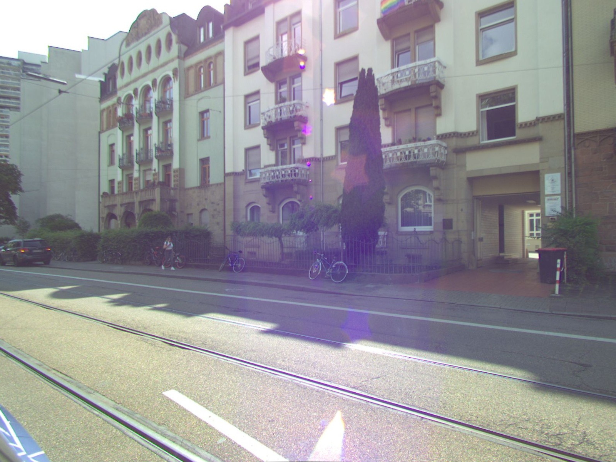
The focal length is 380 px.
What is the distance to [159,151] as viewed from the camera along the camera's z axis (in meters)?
30.1

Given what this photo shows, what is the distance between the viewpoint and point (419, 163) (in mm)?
17699

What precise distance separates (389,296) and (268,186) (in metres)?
13.2

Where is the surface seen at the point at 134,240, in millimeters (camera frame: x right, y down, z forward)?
(-9908, 520, 22034)

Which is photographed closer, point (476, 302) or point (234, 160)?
point (476, 302)

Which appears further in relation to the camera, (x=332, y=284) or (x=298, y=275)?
(x=298, y=275)

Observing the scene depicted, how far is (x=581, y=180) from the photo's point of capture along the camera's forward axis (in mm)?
13979

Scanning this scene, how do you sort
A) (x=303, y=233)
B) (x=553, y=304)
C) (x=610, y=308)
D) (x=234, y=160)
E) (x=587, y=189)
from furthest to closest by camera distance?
1. (x=234, y=160)
2. (x=303, y=233)
3. (x=587, y=189)
4. (x=553, y=304)
5. (x=610, y=308)

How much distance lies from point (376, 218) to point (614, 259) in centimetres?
840

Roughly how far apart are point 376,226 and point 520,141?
6832 millimetres

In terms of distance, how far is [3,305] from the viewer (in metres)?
9.14

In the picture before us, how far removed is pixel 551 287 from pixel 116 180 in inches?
1446

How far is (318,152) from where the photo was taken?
21560mm

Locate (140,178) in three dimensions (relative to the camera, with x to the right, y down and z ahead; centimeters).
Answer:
(-1441, -438, 3315)

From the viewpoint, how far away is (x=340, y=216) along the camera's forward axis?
14.8 meters

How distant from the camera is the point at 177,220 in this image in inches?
1156

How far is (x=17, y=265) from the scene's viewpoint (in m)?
23.9

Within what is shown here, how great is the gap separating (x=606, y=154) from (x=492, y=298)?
8278 mm

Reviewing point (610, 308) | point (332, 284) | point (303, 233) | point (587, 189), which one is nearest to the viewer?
point (610, 308)

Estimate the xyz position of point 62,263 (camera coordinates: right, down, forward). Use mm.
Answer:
(-17440, 2226, 27383)

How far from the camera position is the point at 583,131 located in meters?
13.9

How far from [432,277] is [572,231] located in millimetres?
4412

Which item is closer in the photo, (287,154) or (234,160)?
(287,154)
